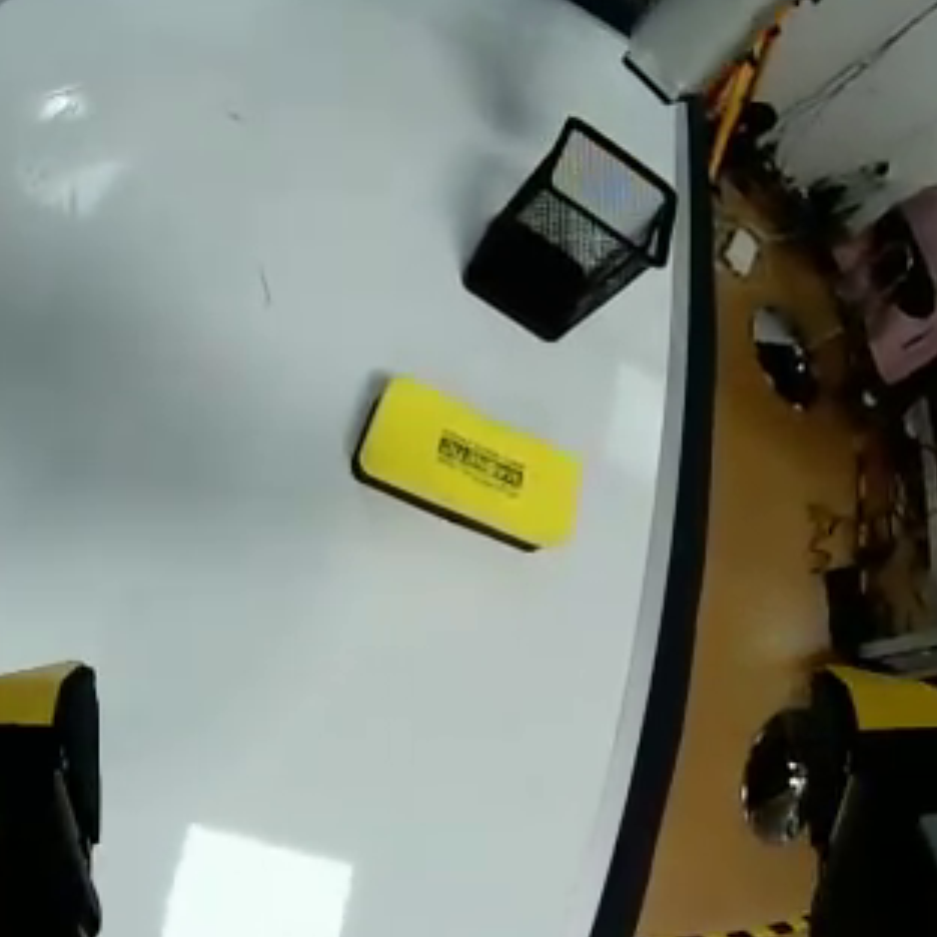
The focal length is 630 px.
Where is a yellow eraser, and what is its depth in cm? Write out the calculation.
Location: (433, 451)
Edges: (370, 423), (574, 512)
Apparent span = sqrt((574 - 370)^2 + (512 - 423)^2) = 223 px
Physical span: about 11.1 cm
Distance = focal length * physical span / apparent span = 630 * 11.1 / 223 = 31.4 cm
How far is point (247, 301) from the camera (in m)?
0.308
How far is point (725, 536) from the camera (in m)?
1.497
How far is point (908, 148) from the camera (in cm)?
213.7
